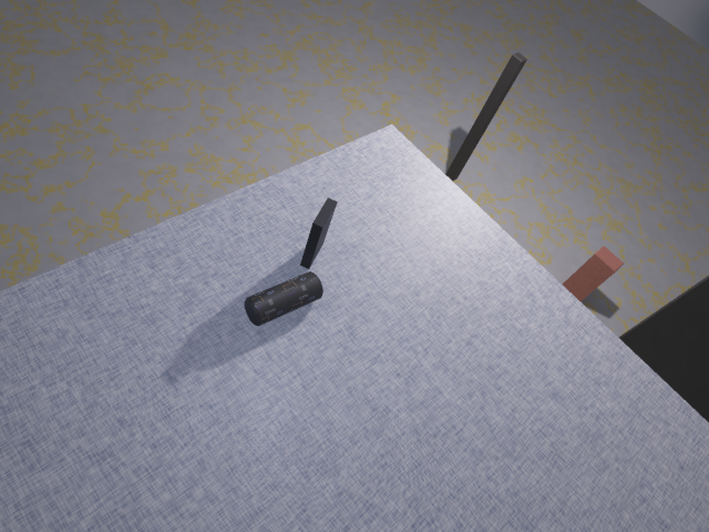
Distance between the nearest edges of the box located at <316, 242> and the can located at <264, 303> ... 3.0 centimetres
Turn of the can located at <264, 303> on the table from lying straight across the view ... 34°
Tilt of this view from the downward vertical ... 38°
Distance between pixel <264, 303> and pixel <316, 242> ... 14.5 centimetres
